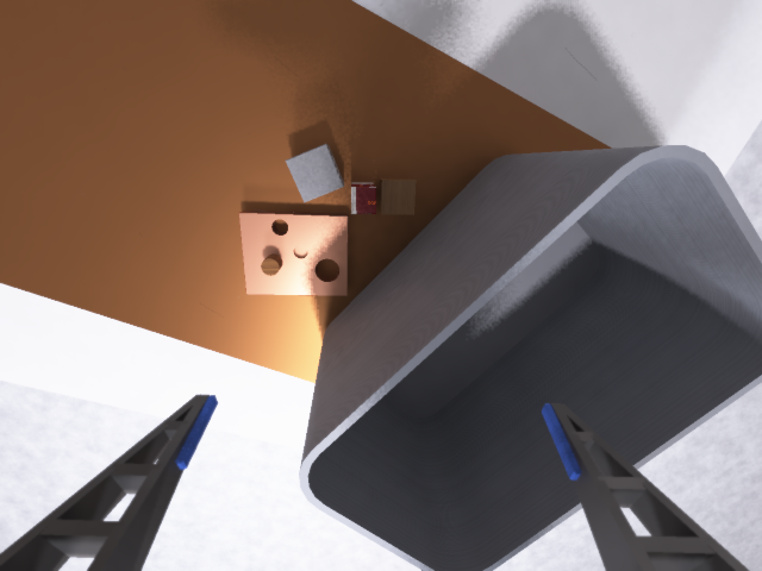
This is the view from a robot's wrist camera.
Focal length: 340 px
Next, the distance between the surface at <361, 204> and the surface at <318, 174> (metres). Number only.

0.06

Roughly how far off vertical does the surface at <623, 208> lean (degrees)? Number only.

0

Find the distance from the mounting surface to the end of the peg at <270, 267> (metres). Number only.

0.02

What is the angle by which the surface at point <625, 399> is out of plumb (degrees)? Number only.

0

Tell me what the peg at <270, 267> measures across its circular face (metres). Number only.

0.02

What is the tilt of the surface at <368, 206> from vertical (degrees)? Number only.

89

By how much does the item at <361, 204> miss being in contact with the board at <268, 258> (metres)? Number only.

0.01

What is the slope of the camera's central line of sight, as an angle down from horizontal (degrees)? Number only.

70

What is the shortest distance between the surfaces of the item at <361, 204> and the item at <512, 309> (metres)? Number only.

0.06

